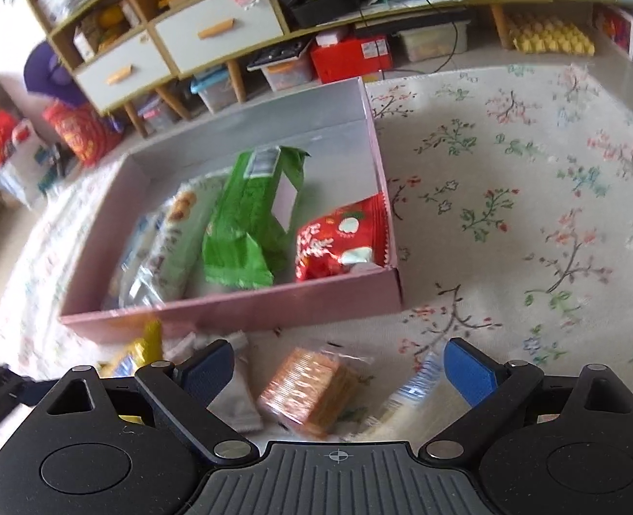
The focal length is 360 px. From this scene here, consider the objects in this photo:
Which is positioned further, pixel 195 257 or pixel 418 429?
pixel 195 257

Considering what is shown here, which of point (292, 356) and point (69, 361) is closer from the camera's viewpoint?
point (292, 356)

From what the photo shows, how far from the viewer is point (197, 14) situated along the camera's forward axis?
2.738 ft

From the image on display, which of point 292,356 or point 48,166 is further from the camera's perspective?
point 48,166

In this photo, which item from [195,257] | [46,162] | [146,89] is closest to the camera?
[195,257]

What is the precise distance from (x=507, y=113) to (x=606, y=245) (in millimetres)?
151

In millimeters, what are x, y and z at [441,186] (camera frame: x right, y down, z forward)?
(88, -50, 243)

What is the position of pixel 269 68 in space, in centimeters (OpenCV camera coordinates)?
(-15.4, -58.6, 101.8)

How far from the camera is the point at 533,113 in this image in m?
0.257

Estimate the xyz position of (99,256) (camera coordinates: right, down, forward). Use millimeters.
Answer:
(-193, -1, 280)

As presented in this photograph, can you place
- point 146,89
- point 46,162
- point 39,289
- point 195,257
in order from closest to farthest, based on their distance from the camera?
point 195,257
point 39,289
point 146,89
point 46,162

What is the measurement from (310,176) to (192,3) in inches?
35.54

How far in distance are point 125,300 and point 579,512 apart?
0.278 metres

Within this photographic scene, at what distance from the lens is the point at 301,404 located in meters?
0.159

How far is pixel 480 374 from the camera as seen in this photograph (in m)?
0.093

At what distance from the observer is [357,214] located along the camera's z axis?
190 mm

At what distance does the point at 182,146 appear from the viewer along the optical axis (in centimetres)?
33.6

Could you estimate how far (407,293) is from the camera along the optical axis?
20.6 cm

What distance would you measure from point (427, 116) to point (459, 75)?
8.4 cm

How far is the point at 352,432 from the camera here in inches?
6.48

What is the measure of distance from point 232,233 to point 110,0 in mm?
1297

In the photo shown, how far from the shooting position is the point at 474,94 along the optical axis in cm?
29.3

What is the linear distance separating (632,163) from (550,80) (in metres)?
0.133
